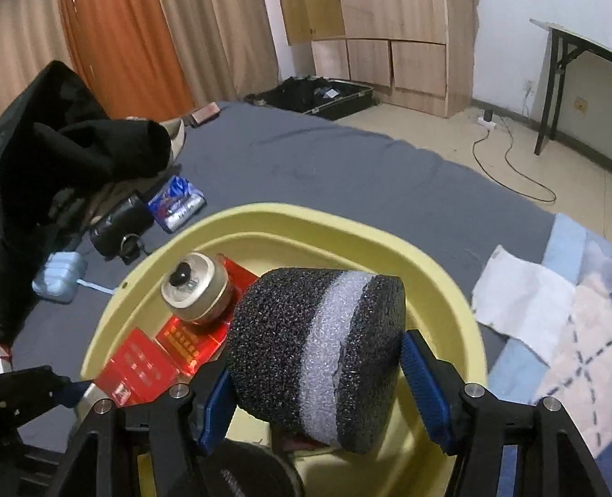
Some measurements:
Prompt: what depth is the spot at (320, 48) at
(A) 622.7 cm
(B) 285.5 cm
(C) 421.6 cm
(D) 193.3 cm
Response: D

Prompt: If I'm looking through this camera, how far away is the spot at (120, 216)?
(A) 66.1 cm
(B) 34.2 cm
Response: B

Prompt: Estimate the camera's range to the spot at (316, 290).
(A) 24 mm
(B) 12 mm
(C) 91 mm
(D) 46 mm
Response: C

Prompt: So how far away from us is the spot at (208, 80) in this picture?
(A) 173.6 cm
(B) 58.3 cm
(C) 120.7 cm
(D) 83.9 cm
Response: A

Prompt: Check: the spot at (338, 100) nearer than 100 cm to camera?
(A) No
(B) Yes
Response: A

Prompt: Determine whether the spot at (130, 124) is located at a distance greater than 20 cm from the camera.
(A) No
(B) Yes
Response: B

